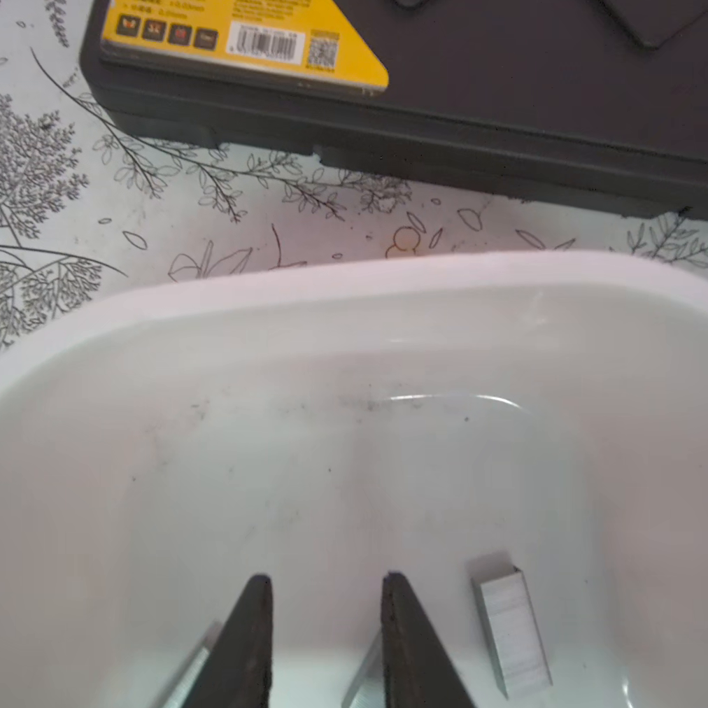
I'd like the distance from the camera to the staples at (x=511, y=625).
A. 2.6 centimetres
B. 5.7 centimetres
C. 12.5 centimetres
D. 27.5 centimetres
C
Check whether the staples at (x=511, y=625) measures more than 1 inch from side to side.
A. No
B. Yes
A
